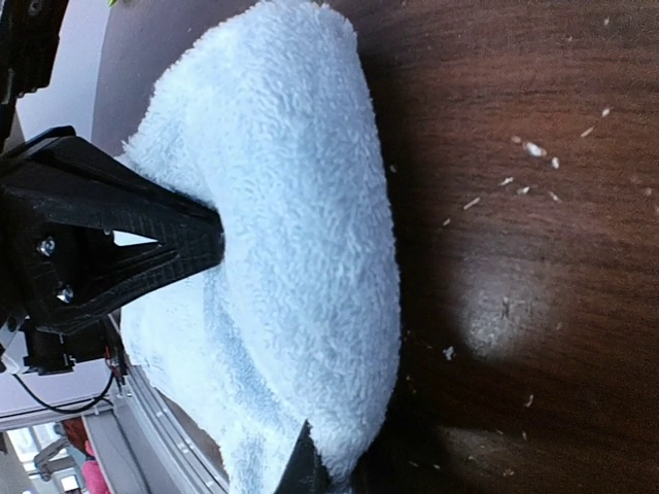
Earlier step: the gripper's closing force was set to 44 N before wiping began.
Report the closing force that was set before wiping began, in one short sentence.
The closing force was set to 44 N.
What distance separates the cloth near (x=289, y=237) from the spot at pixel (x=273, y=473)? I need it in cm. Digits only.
9.0
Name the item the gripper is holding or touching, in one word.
Towel
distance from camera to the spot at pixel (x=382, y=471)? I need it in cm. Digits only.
6.4
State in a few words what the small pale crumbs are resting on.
The dark brown wooden surface
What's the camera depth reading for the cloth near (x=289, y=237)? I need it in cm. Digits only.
6.6
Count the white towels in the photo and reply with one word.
One
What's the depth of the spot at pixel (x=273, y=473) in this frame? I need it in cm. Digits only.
10.3
